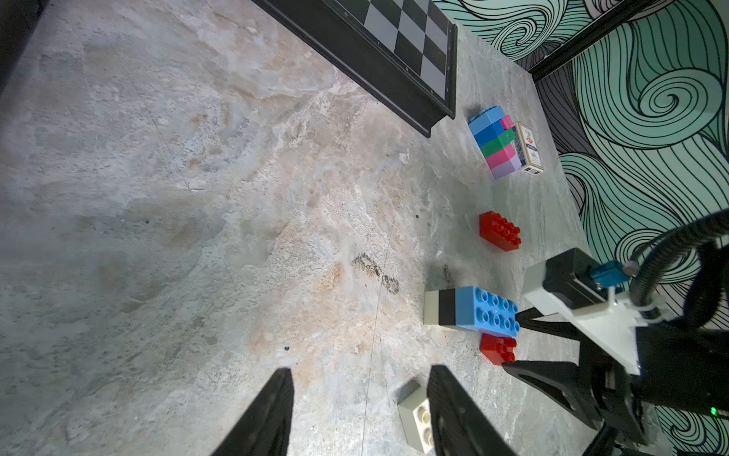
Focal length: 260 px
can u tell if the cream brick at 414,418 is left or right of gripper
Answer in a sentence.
To grasp the cream brick at 414,418, the jaws have to slide right.
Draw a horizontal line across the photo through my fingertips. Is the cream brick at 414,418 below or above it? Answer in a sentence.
In the photo, the cream brick at 414,418 is below the fingertips.
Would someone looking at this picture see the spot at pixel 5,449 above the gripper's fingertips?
No.
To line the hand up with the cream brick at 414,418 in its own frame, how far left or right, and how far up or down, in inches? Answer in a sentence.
The gripper should go 1.7 inches to the right and 5.0 inches down.
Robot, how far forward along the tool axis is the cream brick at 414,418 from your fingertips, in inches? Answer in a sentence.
Projected onto the approach axis, the distance from the fingertips to the cream brick at 414,418 comes to 2.2 inches.
